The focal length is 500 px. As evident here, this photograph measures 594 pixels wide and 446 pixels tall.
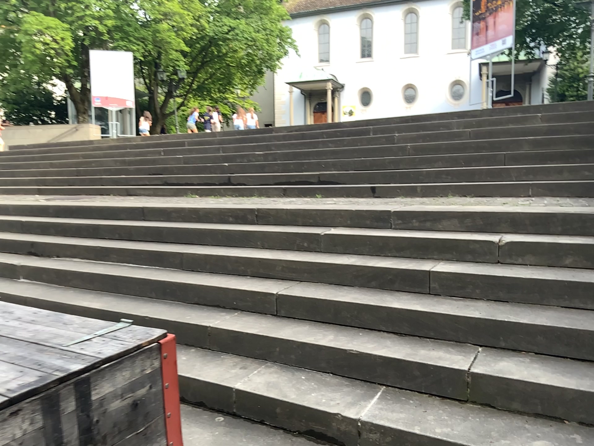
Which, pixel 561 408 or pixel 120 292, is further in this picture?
pixel 120 292

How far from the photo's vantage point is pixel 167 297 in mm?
3367

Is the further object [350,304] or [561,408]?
[350,304]

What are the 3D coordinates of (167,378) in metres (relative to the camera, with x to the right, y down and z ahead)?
(-0.40, 0.49, 1.58)

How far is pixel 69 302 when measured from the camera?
3.68m

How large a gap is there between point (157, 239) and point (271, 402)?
2.33 m

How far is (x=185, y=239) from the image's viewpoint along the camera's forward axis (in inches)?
163

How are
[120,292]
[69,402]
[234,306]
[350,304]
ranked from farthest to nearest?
[120,292]
[234,306]
[350,304]
[69,402]

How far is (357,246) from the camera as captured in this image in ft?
11.1

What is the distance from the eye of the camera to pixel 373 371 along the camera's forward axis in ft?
7.89

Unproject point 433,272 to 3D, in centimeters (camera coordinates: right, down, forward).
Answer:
(83, 28, 290)

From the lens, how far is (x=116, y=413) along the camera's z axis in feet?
4.63

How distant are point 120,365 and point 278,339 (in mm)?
1341

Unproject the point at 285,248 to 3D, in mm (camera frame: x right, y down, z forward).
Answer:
(-49, 186, 3641)

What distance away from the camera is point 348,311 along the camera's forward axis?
2807mm

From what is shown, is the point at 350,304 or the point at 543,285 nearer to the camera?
the point at 543,285

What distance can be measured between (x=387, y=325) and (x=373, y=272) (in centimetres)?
52

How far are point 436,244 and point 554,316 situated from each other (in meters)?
0.95

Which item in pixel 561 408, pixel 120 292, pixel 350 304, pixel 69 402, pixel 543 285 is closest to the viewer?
pixel 69 402

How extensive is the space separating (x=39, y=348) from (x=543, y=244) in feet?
8.56

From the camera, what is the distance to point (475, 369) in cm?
220

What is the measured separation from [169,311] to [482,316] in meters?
1.87

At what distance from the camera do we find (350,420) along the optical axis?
6.94 feet
